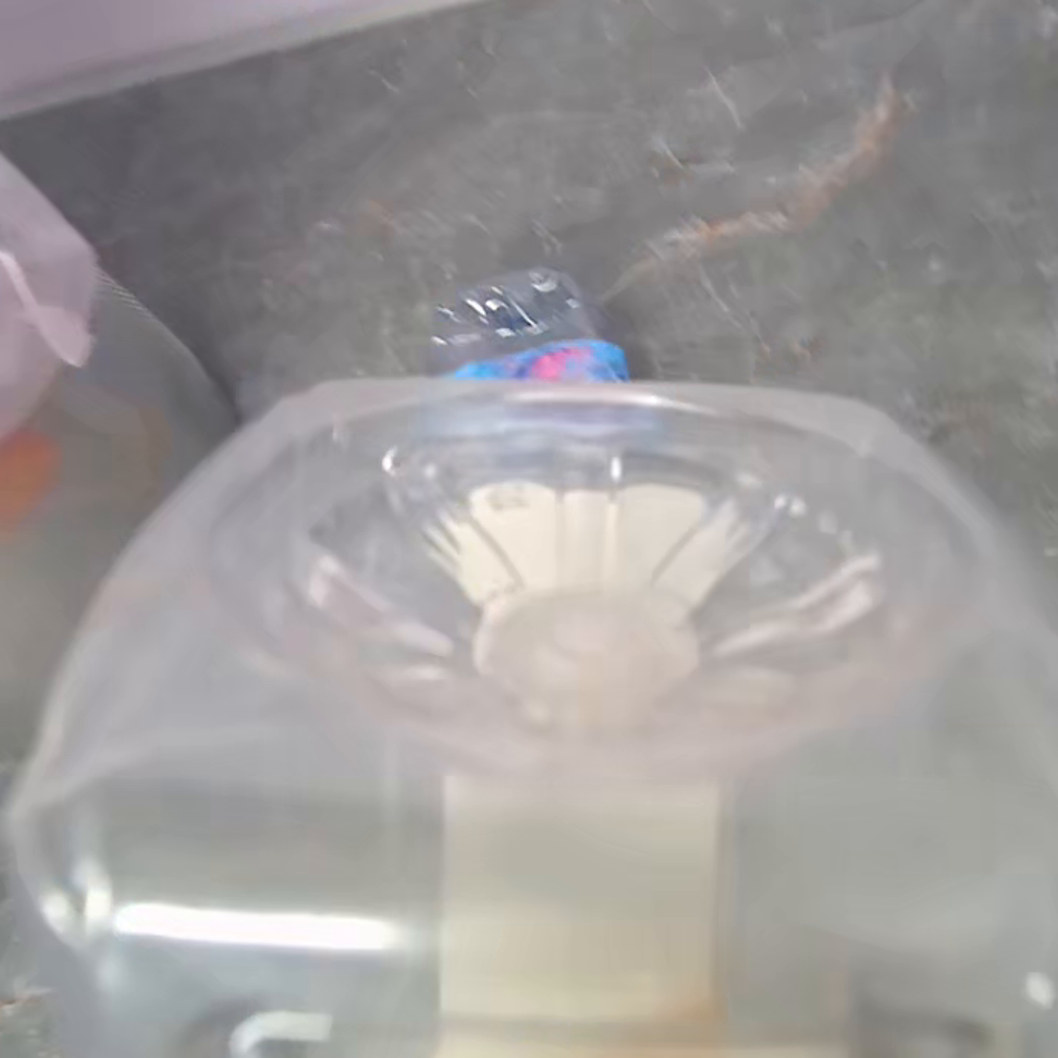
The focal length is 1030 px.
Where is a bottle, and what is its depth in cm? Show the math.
Position in the image: (517, 322)
Edge pixels: (431, 325), (598, 325)
Size in pixels = 598 - 431 = 167 px
Real size ~ 7.2 cm
Depth = focal length * real size / size in pixels = 1030 * 7.2 / 167 = 44.4 cm
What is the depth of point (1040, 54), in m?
0.459
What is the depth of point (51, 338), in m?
0.353
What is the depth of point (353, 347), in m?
0.509
